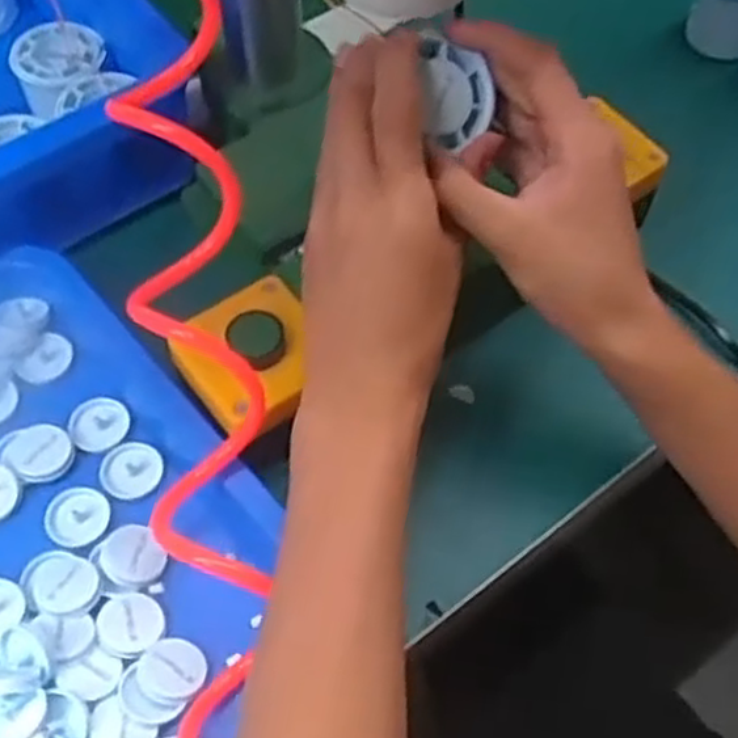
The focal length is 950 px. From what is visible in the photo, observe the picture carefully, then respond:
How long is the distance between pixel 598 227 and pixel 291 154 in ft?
0.674

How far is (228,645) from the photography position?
446mm

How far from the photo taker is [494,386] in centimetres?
54.2

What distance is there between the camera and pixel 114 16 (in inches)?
22.72

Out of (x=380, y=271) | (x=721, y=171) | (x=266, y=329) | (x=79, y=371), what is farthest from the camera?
(x=721, y=171)

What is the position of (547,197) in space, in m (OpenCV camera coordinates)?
(0.077, -0.074, 0.408)

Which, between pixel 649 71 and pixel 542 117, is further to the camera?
pixel 649 71

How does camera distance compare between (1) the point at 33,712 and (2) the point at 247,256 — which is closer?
(1) the point at 33,712

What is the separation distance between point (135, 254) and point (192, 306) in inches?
4.16

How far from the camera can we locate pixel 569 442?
53.0 centimetres

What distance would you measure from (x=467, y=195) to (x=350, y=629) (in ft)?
0.617

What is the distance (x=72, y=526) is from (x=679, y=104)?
49.9 centimetres

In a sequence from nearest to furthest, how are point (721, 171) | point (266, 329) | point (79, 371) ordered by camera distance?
point (266, 329) < point (79, 371) < point (721, 171)

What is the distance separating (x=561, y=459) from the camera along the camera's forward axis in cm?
53.4

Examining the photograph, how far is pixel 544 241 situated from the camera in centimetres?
40.8

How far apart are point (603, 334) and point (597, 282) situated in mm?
25

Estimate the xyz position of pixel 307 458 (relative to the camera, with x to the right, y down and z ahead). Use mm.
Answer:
(-26, 38, 399)

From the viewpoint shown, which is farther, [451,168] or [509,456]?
[509,456]

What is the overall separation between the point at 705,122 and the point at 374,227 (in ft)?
1.246

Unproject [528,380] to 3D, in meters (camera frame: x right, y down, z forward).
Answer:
(0.091, 0.007, 0.534)

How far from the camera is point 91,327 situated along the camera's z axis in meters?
0.523

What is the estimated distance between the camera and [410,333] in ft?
1.329

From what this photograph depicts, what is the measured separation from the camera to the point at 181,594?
0.458 metres
